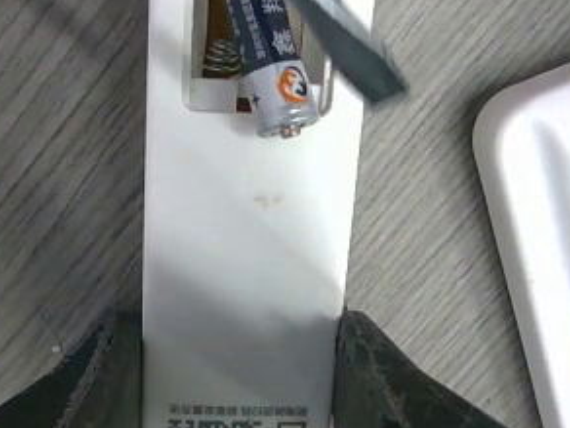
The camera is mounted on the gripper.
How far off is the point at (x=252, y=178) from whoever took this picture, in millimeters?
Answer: 124 millimeters
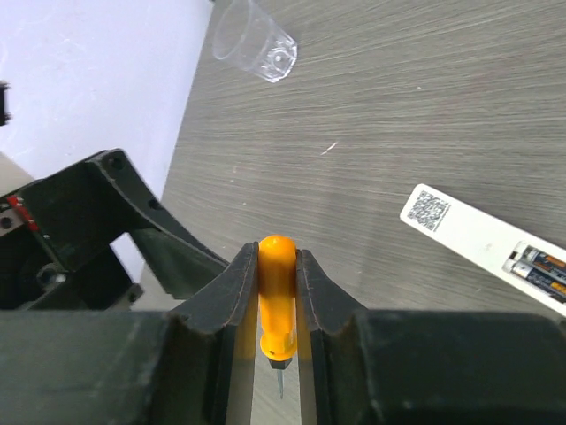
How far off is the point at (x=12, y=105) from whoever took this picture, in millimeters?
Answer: 579 millimeters
